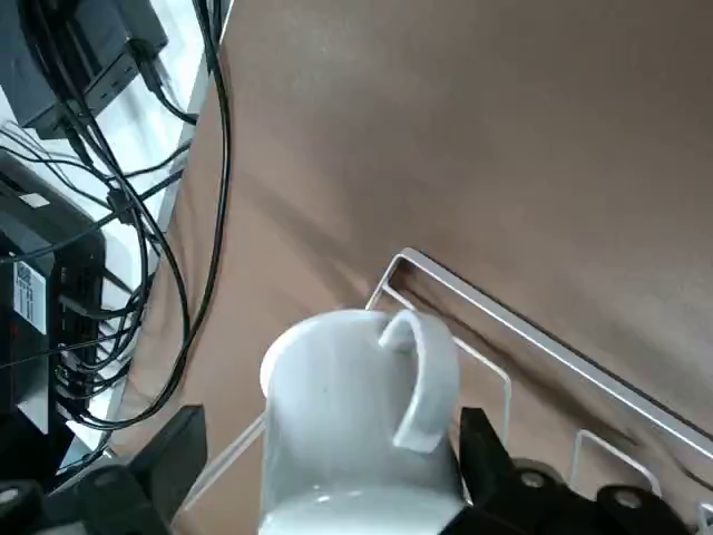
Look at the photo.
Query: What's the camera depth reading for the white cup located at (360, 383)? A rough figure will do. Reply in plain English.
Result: It's roughly 144 millimetres from the lens.
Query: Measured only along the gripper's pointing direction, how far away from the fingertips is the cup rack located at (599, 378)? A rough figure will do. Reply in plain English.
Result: I'd say 88 millimetres.
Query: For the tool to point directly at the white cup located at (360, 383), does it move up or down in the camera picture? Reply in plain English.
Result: Go up to aim at the white cup located at (360, 383).
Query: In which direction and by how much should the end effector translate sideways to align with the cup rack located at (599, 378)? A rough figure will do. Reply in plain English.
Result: Estimate: 144 millimetres to the right.
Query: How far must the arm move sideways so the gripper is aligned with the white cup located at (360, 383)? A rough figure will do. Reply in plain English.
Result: Something like 9 millimetres to the right.
